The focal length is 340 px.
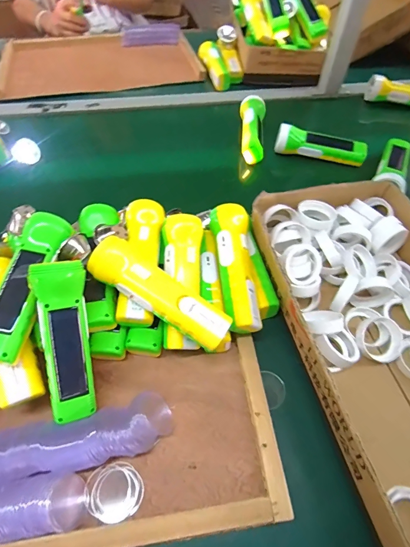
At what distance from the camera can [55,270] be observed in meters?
0.33

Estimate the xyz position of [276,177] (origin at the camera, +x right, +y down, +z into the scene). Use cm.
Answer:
(14.9, -20.1, 70.1)

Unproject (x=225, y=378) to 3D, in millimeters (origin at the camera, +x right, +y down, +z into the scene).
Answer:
(25, 126, 401)

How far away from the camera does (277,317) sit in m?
0.44

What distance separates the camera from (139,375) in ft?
1.31

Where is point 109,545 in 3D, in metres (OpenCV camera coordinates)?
(-0.084, 0.239, 0.295)

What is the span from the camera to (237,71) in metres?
0.81

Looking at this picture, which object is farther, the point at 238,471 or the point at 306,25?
the point at 306,25

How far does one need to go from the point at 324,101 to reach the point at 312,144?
0.27 m

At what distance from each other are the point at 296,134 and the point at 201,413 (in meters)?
0.52

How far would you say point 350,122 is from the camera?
825mm

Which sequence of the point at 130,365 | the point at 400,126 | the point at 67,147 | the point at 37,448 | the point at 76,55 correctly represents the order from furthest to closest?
the point at 76,55, the point at 400,126, the point at 67,147, the point at 130,365, the point at 37,448

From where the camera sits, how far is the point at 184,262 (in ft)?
1.33

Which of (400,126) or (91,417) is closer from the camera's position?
(91,417)

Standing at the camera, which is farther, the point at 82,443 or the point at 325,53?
the point at 325,53

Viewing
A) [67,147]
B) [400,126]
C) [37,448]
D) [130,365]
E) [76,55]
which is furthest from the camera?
[76,55]

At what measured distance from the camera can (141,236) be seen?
41.9cm

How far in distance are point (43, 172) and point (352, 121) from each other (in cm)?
72.0

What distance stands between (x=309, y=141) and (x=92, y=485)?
25.26 inches

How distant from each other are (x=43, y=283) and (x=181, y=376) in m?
0.19

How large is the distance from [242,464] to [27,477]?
8.30 inches

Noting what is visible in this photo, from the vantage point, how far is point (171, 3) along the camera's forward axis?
1.84 m

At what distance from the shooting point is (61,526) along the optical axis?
0.31 m
